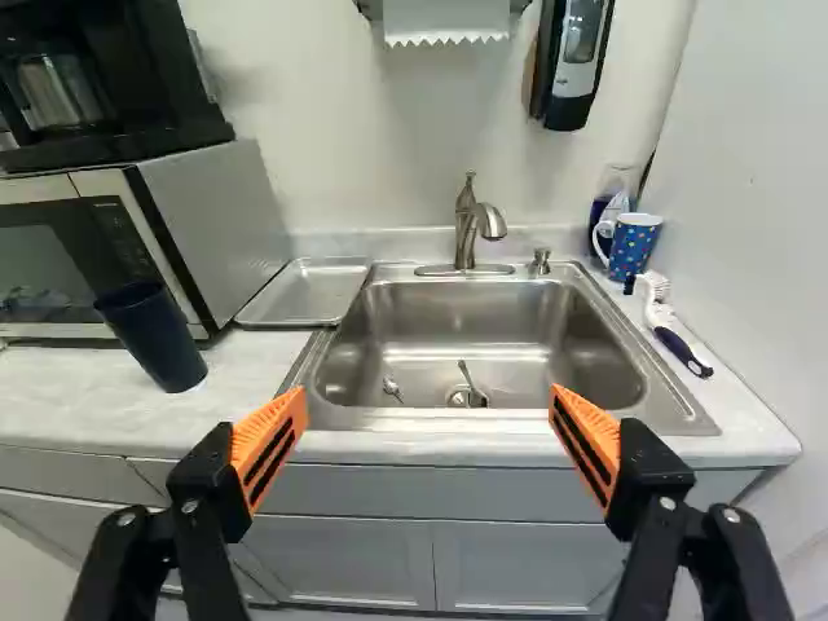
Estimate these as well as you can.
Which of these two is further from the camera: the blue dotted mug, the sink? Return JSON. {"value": "sink"}
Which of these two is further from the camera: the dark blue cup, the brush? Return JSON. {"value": "brush"}
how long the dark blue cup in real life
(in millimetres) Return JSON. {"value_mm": 180}
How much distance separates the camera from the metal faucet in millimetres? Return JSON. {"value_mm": 701}
